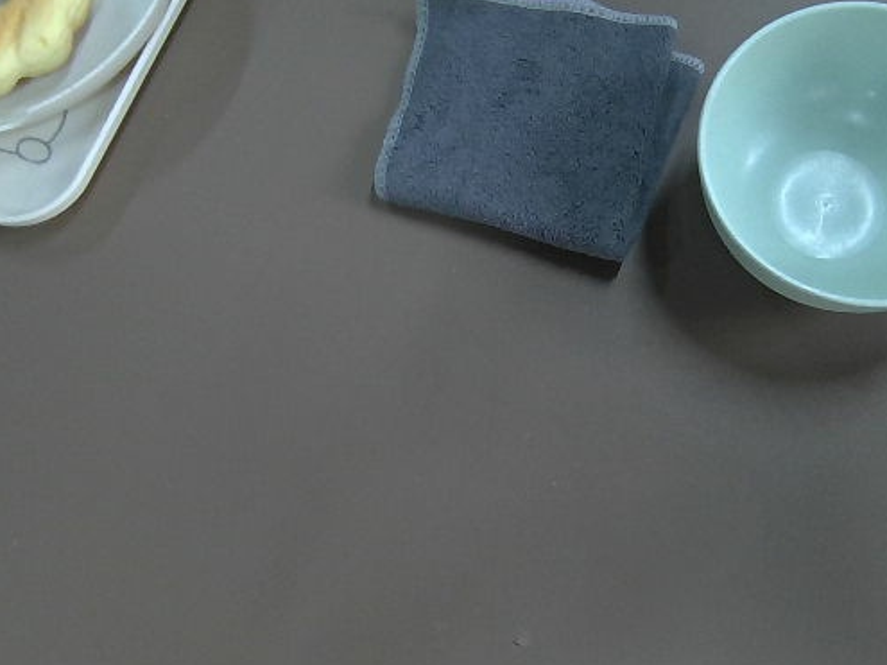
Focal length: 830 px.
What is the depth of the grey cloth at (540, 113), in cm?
39.7
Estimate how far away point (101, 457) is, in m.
0.36
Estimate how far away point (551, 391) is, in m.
0.37
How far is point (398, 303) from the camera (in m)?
0.38
